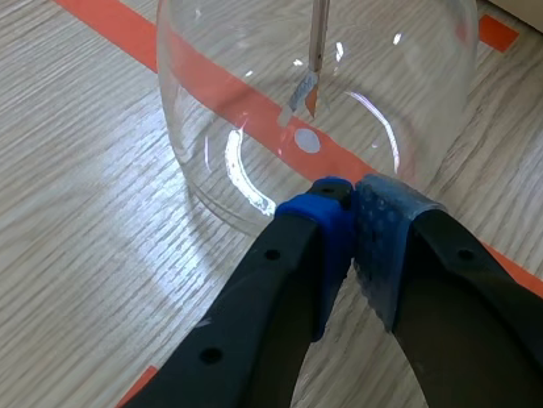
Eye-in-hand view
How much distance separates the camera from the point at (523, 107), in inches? 8.5 inches from the camera.
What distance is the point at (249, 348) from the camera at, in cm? Roughly 7.1 centimetres.
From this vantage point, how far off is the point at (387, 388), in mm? Estimated at 157 millimetres.
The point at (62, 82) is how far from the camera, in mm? About 216 millimetres.
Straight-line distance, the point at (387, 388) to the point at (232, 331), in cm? 10.0 centimetres
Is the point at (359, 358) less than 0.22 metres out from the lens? Yep
